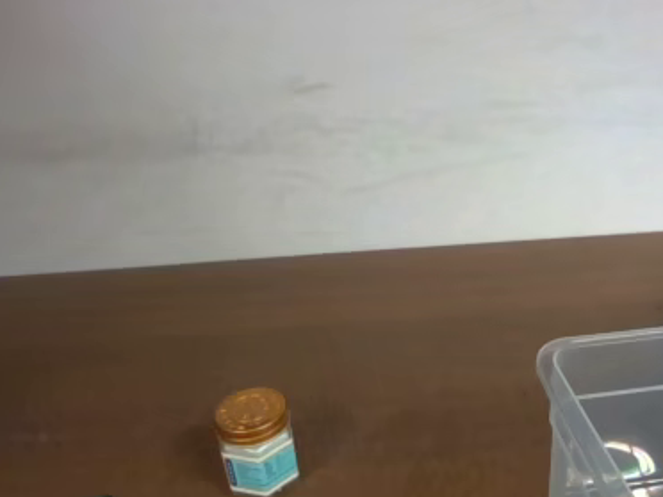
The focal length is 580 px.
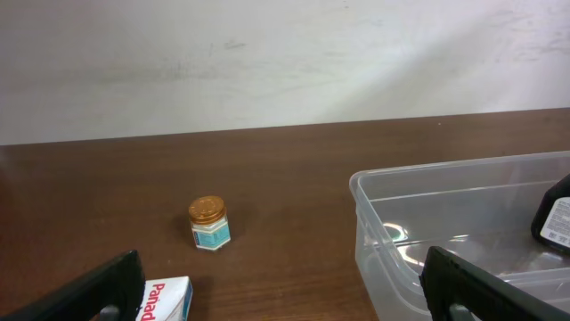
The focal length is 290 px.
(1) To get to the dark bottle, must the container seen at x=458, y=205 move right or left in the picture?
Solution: right
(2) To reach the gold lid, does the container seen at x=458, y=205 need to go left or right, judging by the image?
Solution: left
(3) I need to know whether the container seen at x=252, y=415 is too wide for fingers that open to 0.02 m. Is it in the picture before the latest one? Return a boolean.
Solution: True
